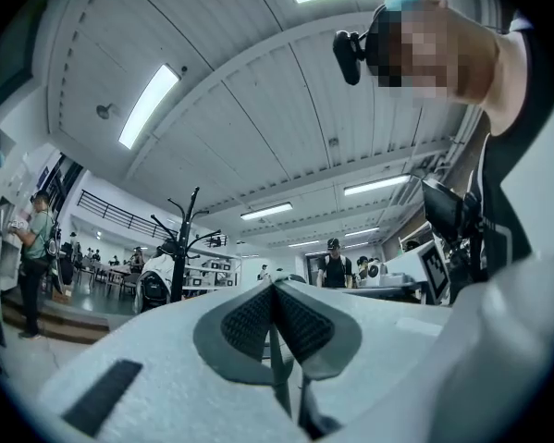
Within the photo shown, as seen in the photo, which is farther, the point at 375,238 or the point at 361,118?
the point at 375,238

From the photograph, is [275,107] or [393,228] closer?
[275,107]

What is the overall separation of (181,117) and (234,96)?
71.6 centimetres

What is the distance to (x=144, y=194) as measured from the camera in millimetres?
2252

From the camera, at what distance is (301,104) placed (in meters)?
1.262

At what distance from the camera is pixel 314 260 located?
5.331 m

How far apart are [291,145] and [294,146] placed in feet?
0.151

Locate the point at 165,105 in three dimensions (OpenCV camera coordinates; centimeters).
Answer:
(-128.3, -131.3, 102.2)

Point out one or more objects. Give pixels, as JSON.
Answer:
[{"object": "thin grey strap", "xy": [275, 368]}]

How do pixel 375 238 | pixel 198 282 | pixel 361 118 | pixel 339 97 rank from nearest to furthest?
pixel 339 97, pixel 361 118, pixel 198 282, pixel 375 238

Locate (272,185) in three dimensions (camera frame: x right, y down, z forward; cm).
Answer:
(-8.8, -70.1, 264.3)

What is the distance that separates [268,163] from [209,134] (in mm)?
978

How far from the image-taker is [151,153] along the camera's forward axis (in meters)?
1.591

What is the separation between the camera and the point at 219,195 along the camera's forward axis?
2857 mm

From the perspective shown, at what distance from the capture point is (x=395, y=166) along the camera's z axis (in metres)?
2.125

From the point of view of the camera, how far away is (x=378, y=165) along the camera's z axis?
6.368ft

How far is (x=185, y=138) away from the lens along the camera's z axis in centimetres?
150.0

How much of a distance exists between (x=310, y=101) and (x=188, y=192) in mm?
2807
